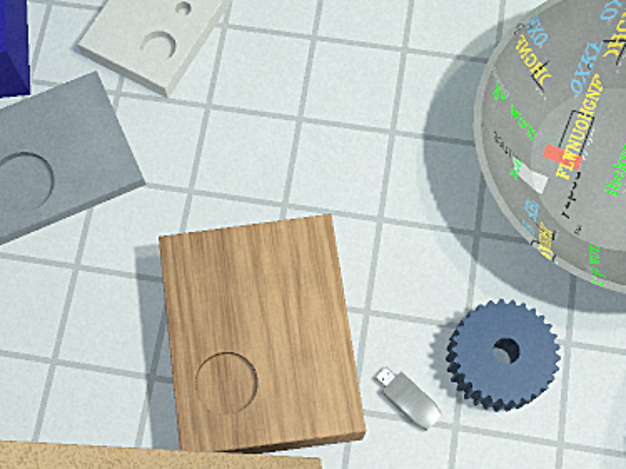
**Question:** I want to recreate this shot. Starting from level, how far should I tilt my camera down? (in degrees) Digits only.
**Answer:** 71

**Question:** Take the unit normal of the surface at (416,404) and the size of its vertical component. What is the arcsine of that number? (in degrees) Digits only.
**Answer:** 90

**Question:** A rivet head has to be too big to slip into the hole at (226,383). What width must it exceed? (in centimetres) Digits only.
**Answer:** 2.9

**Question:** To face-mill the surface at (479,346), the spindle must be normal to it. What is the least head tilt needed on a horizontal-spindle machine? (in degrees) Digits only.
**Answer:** 90

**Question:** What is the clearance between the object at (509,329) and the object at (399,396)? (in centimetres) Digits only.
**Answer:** 1.3

